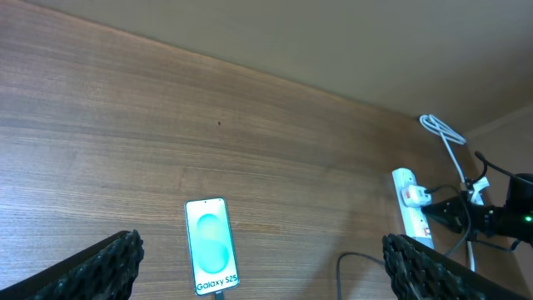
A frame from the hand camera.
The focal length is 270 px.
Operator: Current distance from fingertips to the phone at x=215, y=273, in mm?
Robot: Approx. 371 millimeters.
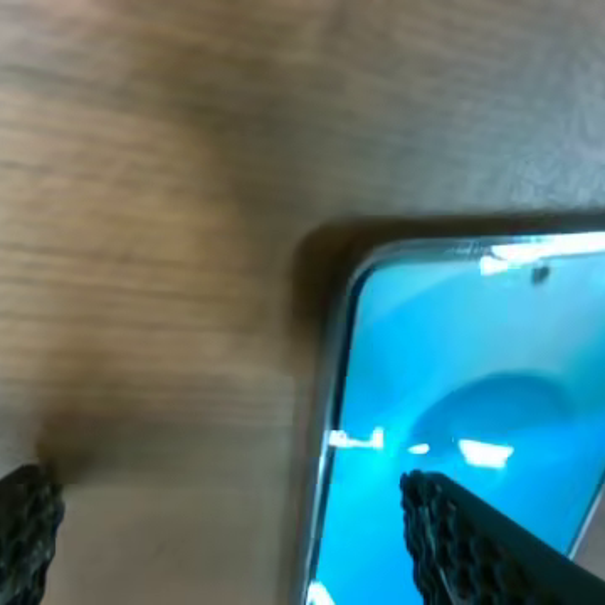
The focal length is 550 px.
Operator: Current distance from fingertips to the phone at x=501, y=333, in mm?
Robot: Approx. 55 millimeters.
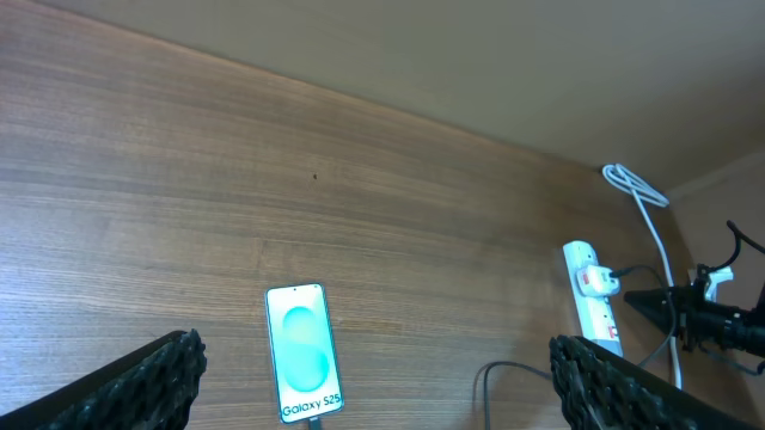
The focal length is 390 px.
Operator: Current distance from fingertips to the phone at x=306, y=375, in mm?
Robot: Approx. 371 millimeters.
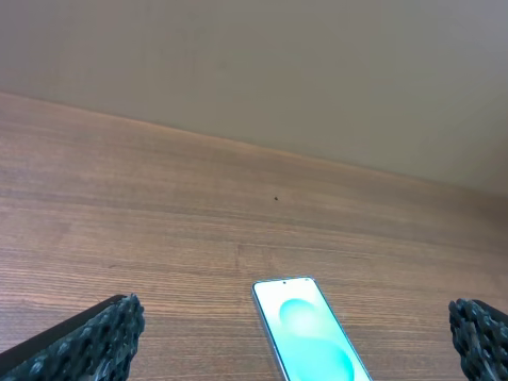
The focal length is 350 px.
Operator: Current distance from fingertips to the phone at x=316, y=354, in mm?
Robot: Approx. 215 millimeters.
